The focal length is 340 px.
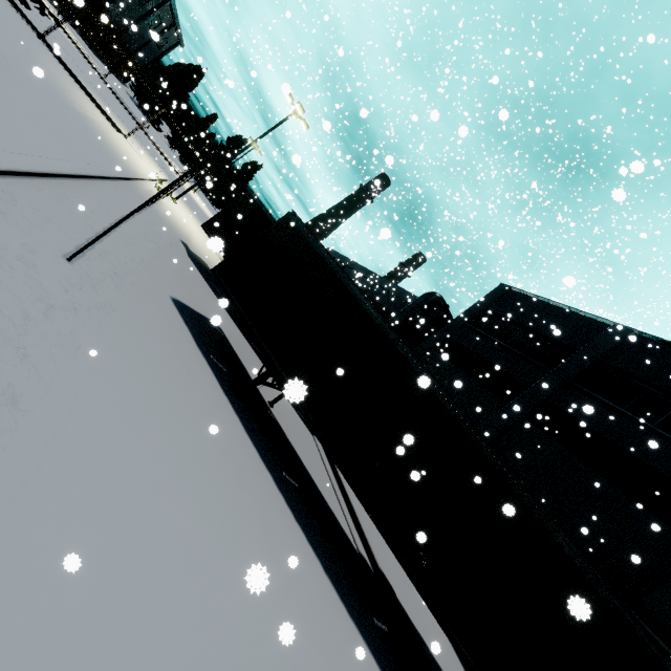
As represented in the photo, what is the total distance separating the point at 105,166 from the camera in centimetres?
1138

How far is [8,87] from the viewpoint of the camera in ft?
26.7

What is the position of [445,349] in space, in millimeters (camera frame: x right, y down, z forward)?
(7450, 962, 22812)

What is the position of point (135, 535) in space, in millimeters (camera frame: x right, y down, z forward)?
(-2075, 2075, 3486)

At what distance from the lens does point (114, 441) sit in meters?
4.07

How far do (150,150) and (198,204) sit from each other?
26.1 feet

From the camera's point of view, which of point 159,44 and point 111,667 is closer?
point 111,667

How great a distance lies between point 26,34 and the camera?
50.0 feet

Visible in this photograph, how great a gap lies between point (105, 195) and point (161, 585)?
10.5 m

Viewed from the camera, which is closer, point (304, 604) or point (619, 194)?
point (619, 194)

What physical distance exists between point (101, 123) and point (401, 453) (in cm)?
2152

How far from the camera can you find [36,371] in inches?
143

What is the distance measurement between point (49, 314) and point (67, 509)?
2.62m

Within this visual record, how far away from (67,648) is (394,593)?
824 centimetres

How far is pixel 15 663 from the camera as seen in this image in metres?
2.13

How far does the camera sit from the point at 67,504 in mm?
3076

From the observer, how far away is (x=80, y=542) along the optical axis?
117 inches

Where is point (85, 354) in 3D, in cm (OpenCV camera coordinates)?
(-345, 27, 463)

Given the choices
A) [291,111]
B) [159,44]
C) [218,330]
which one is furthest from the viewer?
[159,44]

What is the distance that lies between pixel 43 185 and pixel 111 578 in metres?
7.41

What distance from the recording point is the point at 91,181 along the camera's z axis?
951 cm

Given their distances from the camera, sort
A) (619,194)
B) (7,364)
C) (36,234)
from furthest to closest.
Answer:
(36,234), (619,194), (7,364)

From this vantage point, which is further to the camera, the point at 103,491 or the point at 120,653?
the point at 103,491
